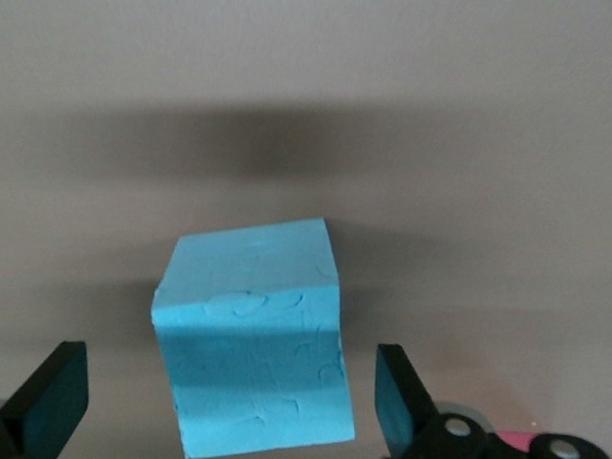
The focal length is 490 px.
For alignment with the block at (244, 310), how much vertical motion in the tool frame does the gripper need?

up 2.0 cm

how far away is the block at (244, 310) from the camera in this shot

around 15.1 cm

How far laterally do the gripper fingers have to travel to be aligned with the block at (244, 310)?

right 0.4 cm

